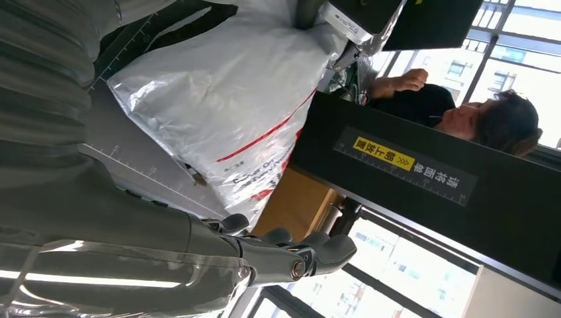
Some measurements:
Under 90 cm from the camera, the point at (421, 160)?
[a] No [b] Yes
[b] Yes
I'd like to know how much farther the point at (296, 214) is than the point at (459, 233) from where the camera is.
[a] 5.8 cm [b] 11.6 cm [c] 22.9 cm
[c] 22.9 cm
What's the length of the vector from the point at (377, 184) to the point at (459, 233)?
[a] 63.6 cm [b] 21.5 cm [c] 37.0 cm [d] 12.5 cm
[d] 12.5 cm
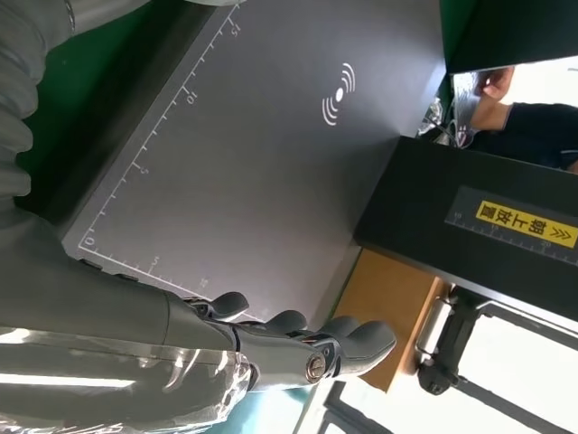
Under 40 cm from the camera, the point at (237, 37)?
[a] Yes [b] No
[a] Yes
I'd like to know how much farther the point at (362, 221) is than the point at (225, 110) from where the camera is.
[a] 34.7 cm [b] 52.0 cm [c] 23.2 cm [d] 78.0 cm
[c] 23.2 cm
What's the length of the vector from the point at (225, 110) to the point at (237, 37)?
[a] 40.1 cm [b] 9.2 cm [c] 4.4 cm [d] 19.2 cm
[c] 4.4 cm
